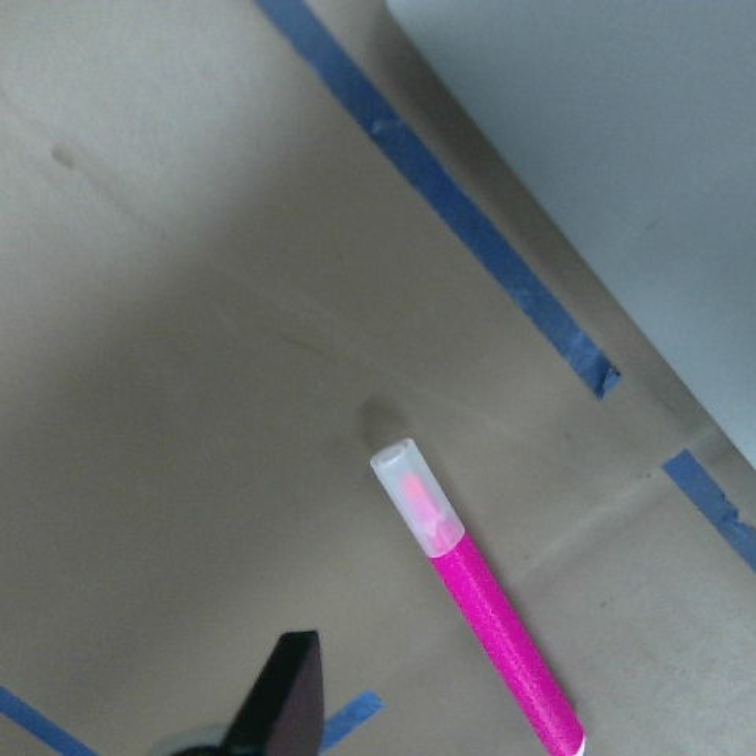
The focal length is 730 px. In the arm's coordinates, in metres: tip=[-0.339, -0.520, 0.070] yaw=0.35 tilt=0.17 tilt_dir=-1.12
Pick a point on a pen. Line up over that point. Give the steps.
Pen: at (403, 473)
Where the gripper would land: (517, 485)
Error right in the picture ≈ -0.036 m
Error up in the picture ≈ 0.008 m
Picture right, in the arm's axes = (cos(yaw), sin(yaw)) = (cos(0.35), sin(0.35)) = (0.939, 0.343)
Picture up, in the arm's axes = (-sin(yaw), cos(yaw)) = (-0.343, 0.939)
Move = error right · picture right + error up · picture up = -0.036 · (0.939, 0.343) + 0.008 · (-0.343, 0.939) = (-0.037, -0.005) m
Goal = tip + move = (-0.339, -0.520) + (-0.037, -0.005) = (-0.376, -0.525) m
Distance to move = √((-0.037)² + (-0.005)²) = 0.037 m
Lined up before the move (within 0.02 m)? 0.037 ≥ 0.02, so no
